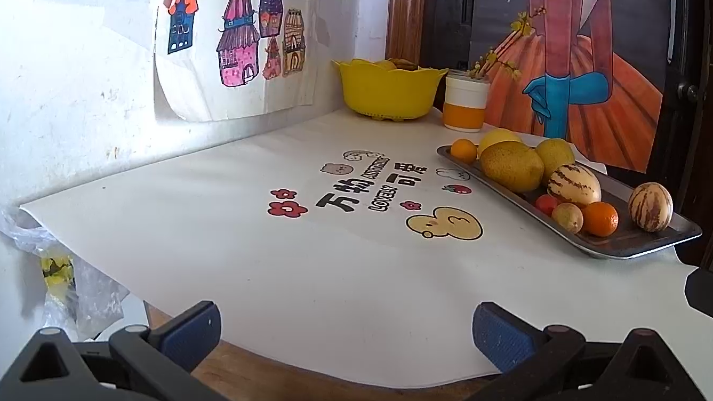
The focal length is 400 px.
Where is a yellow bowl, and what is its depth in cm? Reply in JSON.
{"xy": [377, 90], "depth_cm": 65.2}
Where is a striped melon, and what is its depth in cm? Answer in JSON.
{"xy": [650, 206], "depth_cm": 29.4}
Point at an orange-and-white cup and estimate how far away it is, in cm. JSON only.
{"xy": [466, 98], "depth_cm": 65.2}
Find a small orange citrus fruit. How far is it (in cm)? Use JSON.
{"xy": [599, 216], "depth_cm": 29.1}
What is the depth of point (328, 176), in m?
0.389
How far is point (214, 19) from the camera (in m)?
0.371
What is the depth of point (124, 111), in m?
0.295
